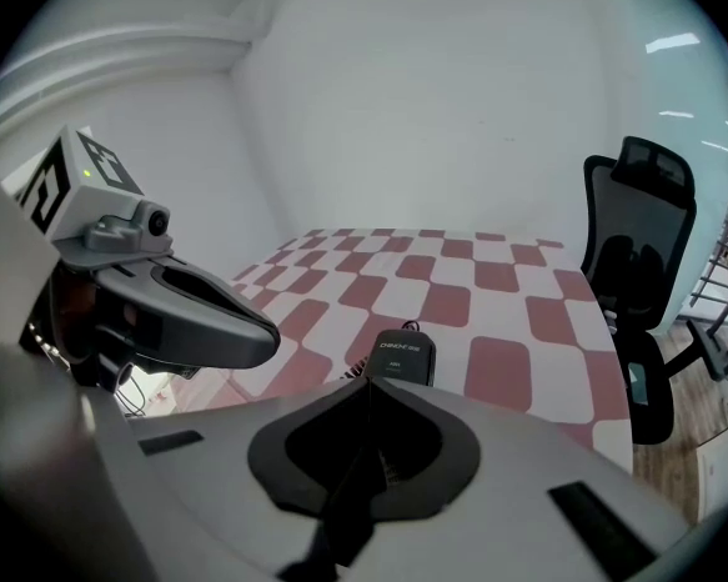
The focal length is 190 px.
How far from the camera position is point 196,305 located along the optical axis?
3.15 inches

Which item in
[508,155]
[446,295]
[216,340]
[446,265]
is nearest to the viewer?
[216,340]

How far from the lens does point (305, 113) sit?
81.7cm

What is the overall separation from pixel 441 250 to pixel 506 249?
13.8 centimetres

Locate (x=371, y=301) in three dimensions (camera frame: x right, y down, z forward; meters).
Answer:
(0.012, 0.017, 0.294)

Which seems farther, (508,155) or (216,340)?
(508,155)

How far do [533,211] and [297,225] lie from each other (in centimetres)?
153.7

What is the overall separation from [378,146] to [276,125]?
745mm

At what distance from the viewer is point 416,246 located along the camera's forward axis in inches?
16.08

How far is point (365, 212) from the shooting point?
109.5cm

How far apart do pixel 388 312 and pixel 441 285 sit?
9.9cm

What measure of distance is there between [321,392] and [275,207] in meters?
1.655

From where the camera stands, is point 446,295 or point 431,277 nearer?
point 446,295

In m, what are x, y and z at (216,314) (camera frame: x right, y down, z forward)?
(-0.076, 0.013, 0.084)

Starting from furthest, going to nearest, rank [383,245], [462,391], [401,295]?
[383,245]
[401,295]
[462,391]

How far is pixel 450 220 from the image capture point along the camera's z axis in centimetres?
90.0

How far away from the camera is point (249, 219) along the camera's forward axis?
4.262 feet

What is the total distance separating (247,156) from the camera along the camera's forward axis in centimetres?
115.1

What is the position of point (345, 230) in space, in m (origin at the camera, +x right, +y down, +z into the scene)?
(-0.062, -0.197, 0.595)

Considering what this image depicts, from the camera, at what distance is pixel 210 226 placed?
1063mm

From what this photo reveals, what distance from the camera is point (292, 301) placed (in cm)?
34.0

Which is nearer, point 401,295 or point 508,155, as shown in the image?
point 401,295

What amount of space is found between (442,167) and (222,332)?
1015mm
